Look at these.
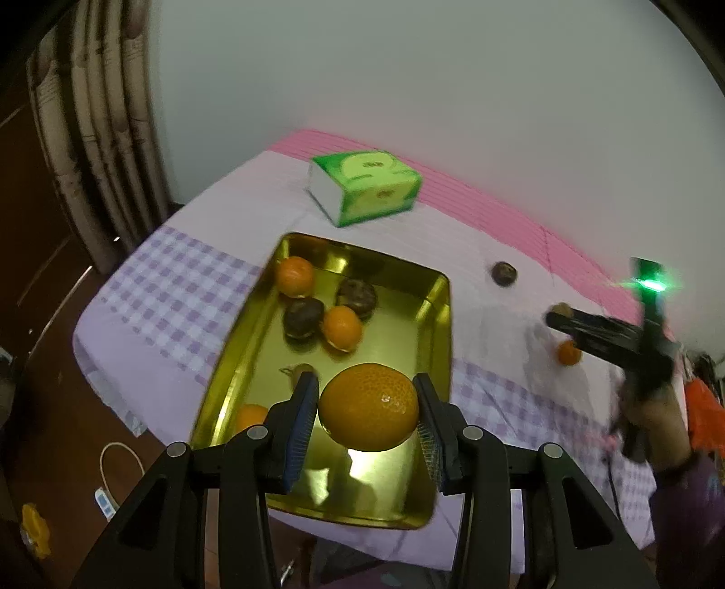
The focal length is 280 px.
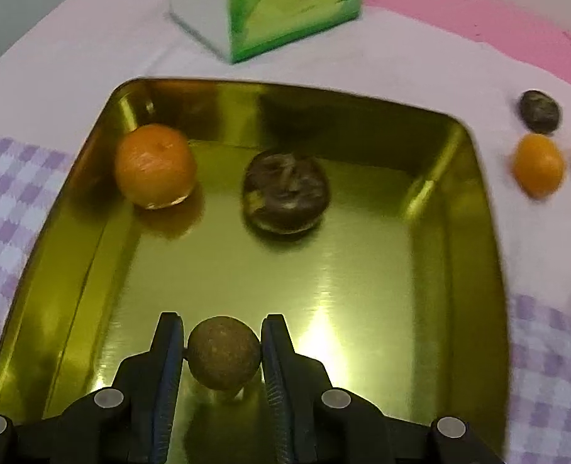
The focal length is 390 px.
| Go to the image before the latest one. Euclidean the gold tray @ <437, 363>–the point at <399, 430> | 165mm |
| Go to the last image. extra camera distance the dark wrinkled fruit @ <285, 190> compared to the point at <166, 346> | 78mm |
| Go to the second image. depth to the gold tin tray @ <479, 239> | 153mm |
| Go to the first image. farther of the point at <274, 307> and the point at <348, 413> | The point at <274, 307> |
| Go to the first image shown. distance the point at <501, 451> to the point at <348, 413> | 54mm |
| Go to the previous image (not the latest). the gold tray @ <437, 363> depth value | 250mm |
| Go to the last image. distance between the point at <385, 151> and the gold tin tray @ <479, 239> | 73mm |
